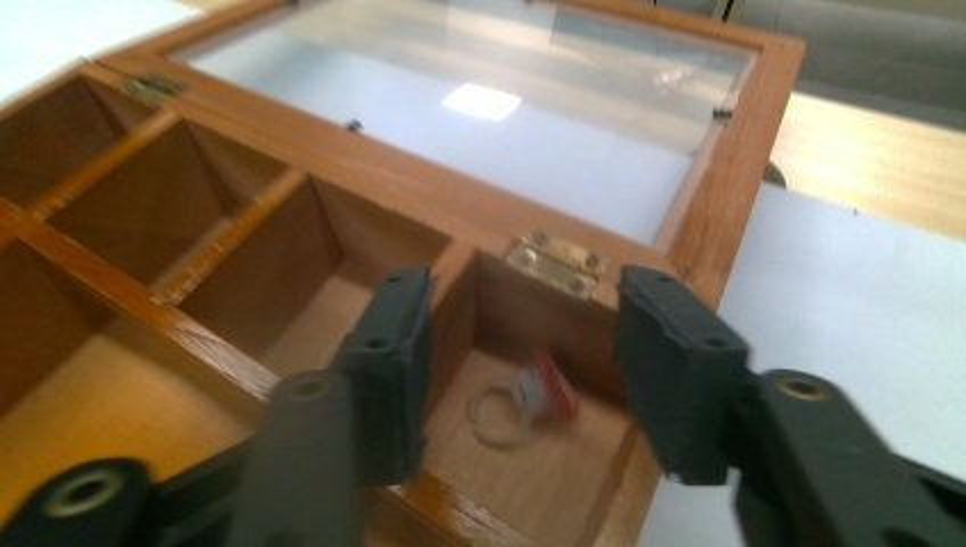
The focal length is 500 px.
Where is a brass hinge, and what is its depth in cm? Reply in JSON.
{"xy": [552, 260], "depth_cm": 13.6}
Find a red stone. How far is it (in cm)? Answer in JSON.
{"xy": [518, 404], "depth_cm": 16.0}
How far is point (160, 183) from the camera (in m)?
0.18
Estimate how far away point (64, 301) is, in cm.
16.9
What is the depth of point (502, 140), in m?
0.21
